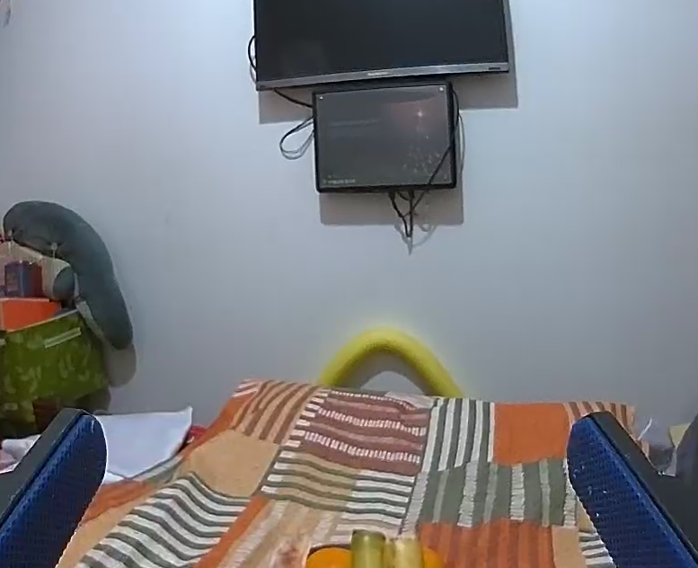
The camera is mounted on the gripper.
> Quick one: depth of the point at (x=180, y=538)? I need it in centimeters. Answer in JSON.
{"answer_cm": 57}
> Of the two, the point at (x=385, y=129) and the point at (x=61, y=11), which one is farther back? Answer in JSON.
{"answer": "point at (x=61, y=11)"}
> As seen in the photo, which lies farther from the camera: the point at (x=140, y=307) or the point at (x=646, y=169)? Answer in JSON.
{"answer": "point at (x=140, y=307)"}
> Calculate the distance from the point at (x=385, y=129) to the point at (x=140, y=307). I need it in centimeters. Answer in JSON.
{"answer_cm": 102}
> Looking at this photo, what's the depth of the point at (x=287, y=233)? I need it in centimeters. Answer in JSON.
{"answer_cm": 166}
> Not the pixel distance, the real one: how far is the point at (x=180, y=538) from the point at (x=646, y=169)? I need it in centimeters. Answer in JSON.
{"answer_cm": 144}
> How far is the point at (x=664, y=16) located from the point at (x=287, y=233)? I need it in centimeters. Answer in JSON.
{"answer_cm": 132}
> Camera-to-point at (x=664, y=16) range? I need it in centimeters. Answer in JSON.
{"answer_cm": 129}
